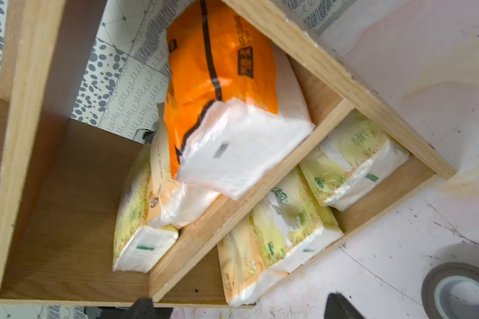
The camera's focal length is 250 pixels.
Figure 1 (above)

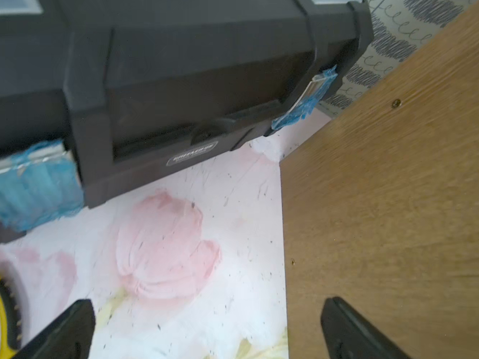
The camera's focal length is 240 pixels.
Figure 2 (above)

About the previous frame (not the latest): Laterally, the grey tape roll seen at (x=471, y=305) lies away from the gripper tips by 7 inches right.
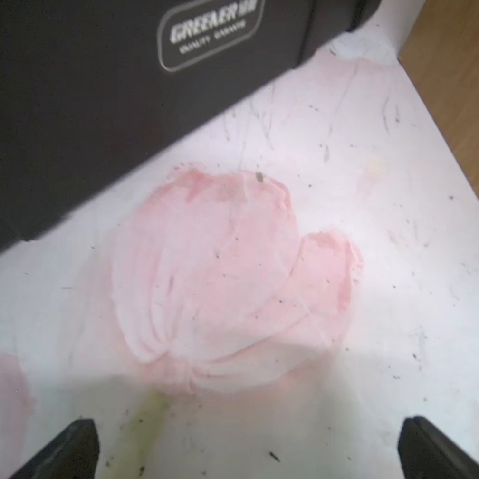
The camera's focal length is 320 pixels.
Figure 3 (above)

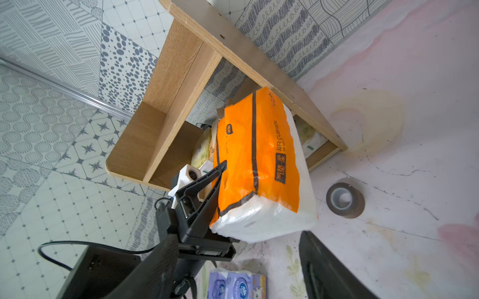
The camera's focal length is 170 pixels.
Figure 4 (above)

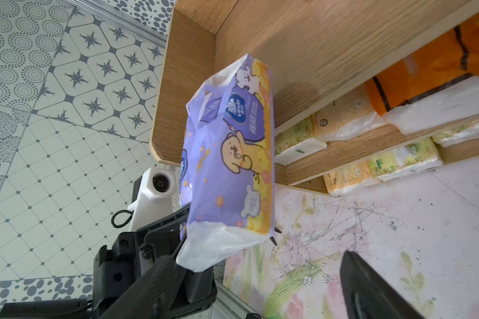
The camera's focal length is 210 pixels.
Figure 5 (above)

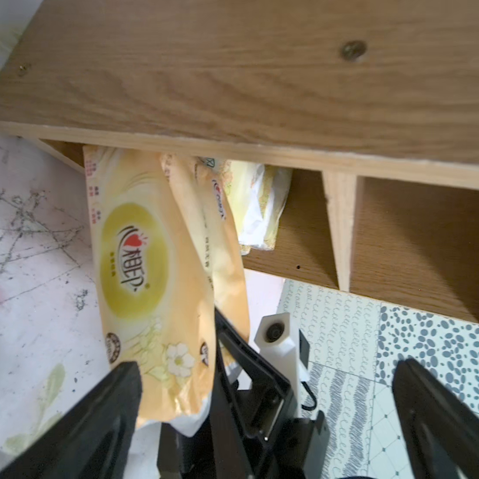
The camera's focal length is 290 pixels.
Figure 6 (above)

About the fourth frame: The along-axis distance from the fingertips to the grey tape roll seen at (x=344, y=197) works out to 7 inches.
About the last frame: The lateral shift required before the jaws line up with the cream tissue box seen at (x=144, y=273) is 2 inches left.
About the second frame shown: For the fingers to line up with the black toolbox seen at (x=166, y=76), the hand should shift 1 inch left.
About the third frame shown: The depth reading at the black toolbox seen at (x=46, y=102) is 4 inches.
